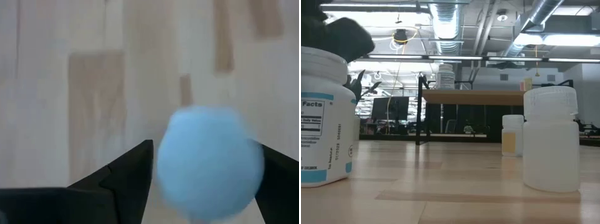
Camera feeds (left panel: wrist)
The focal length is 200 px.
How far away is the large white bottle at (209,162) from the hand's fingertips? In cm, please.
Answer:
around 3.3cm
